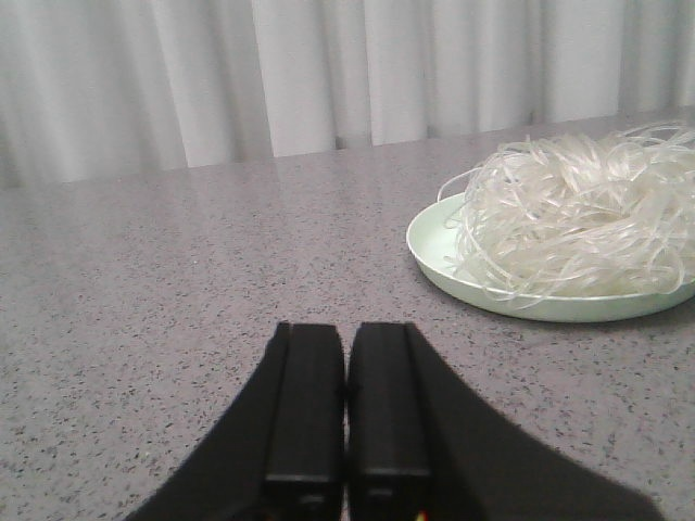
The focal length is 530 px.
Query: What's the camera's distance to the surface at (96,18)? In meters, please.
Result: ~0.654m
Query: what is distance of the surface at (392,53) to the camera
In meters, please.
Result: ~0.664m
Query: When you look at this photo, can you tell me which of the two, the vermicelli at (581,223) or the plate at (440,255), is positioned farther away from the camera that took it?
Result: The plate
